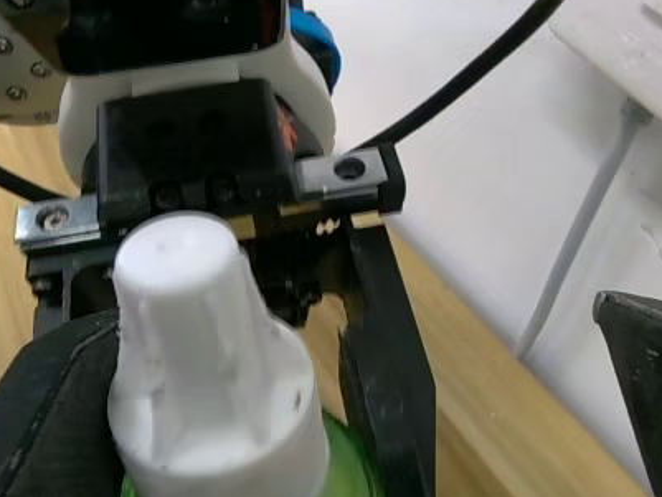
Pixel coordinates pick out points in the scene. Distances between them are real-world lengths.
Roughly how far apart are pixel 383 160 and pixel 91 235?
0.203 ft

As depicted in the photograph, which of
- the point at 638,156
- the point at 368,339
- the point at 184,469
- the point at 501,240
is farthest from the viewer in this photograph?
the point at 501,240

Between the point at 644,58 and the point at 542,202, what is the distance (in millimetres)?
110

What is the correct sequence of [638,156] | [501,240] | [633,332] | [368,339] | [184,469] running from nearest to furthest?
[184,469]
[633,332]
[368,339]
[638,156]
[501,240]

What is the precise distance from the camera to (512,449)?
29.8 cm

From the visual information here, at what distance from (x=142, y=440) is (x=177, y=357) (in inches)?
0.43

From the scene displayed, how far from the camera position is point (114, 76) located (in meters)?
0.123

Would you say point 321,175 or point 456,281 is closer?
point 321,175

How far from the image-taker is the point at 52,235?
128 mm

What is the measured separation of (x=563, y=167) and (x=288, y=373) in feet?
0.831

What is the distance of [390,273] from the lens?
0.438 feet

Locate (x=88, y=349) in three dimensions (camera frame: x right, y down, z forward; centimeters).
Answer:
(-2.8, 1.2, 7.4)

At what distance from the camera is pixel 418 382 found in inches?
4.54

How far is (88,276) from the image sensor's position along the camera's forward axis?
128mm

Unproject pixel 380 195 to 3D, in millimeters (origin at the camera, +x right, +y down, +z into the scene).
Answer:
(10, -11, 137)

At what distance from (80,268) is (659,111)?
0.194 metres

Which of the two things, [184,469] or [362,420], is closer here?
[184,469]

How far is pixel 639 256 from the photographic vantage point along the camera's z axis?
0.281 m

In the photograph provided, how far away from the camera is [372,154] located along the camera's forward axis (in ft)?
0.453

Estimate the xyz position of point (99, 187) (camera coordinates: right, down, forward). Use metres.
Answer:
(-0.046, -0.012, 0.127)

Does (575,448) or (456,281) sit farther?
(456,281)

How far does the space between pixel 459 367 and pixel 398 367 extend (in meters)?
0.219

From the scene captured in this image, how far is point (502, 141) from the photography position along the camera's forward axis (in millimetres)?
329
